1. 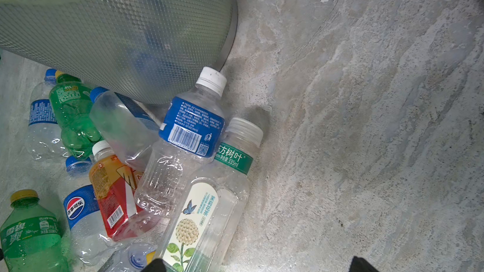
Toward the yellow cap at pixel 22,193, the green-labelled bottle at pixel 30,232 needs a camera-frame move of 1 in to the left, 2 in up and 1 in forward.
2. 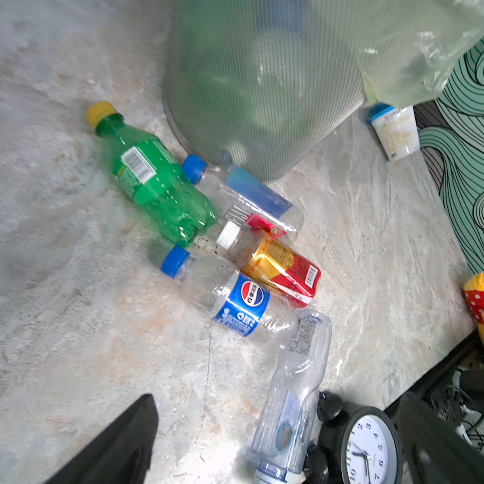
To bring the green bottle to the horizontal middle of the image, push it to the right.
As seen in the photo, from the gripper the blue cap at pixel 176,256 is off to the left.
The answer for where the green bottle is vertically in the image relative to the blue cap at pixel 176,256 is up.
